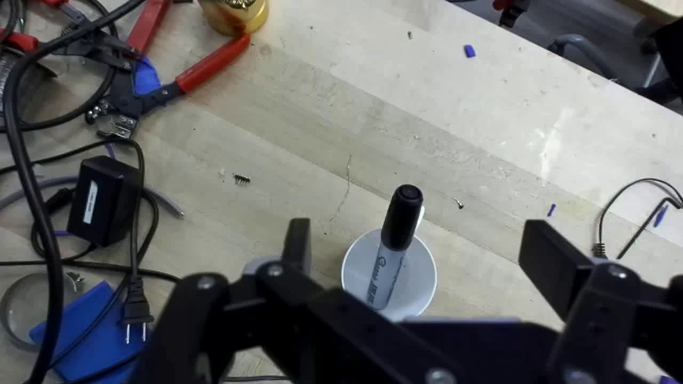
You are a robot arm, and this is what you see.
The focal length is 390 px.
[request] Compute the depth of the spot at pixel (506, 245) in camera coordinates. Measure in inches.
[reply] 15.2 in.
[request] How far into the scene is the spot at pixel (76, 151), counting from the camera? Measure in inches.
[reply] 14.5 in.
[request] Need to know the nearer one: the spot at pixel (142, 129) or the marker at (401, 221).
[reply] The marker at (401, 221).
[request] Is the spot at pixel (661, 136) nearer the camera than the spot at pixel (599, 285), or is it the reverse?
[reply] The spot at pixel (599, 285).
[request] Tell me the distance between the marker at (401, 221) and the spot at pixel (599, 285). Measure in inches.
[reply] 6.2 in.
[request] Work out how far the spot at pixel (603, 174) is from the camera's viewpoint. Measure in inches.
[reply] 16.0 in.
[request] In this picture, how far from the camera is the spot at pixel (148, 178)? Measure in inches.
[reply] 14.8 in.
